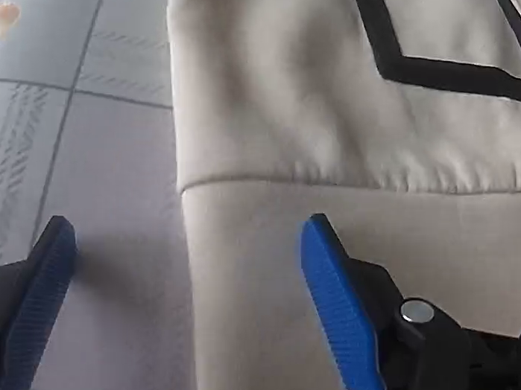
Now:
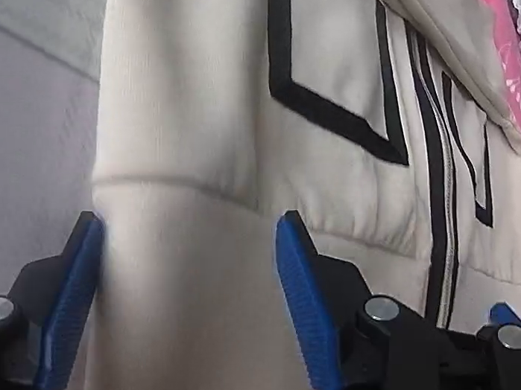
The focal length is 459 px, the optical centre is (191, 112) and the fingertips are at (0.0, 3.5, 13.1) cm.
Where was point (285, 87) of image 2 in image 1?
[397, 66]
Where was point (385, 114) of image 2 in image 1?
out of view
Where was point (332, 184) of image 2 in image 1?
[479, 142]
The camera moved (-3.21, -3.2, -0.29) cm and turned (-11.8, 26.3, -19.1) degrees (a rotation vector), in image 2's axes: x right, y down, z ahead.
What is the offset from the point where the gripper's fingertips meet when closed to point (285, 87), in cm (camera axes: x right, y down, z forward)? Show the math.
Same point in image 1: (397, 66)
Lens distortion: too large to triangulate
Estimated depth ~ 19.6 cm
Right of the camera = (x - centre x) * depth / focal length = (285 - 191) * 19.6 / 459 = 4.0 cm
Down from the camera = (y - centre y) * depth / focal length = (87 - 112) * 19.6 / 459 = -1.1 cm
Offset = (right, down, depth) - fingertips = (4.0, -1.1, 19.6) - (0.0, 3.5, 13.1) = (4.0, -4.6, 6.5) cm
Between the fingers? no
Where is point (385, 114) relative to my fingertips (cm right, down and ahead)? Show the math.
Same point in image 1: out of view, so can't triangulate
Estimated depth ~ 25.4 cm
Right of the camera ~ 11.5 cm
Down from the camera ~ 0.2 cm
Offset = (right, down, depth) - fingertips = (11.5, 0.2, 25.4) - (0.0, 3.5, 13.1) = (11.5, -3.3, 12.3) cm
Between the fingers? no
